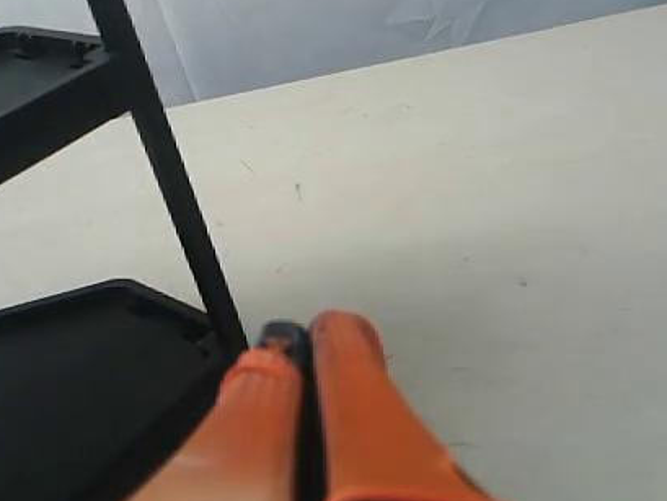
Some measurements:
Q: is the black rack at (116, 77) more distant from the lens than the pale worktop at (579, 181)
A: No
